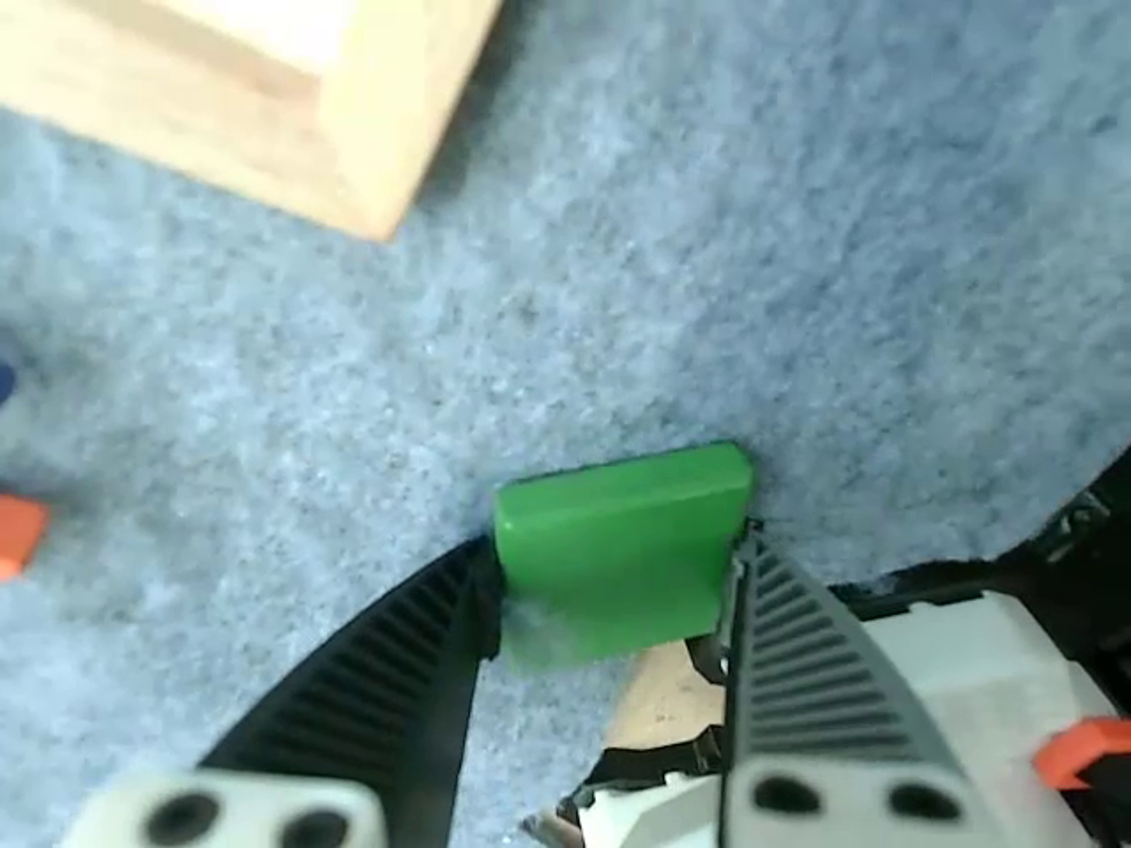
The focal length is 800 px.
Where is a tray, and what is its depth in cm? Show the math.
Location: (338, 106)
Edge pixels: (45, 120), (449, 120)
Span in the image = 449 - 45 = 404 px
True span ≈ 3.2 cm
Depth = focal length · true span / span in the image = 800 · 3.2 / 404 = 6.3 cm
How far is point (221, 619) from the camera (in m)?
0.113
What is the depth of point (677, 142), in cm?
8.2
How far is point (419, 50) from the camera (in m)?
0.065
